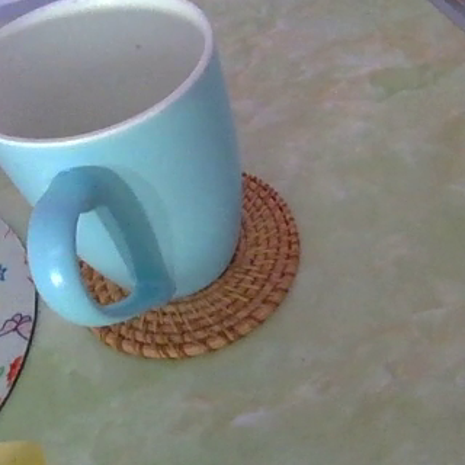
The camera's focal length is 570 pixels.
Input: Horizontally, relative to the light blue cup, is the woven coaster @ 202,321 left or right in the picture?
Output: right
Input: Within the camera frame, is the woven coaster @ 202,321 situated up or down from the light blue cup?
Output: down
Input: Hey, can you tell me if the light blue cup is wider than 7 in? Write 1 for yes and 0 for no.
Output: 0
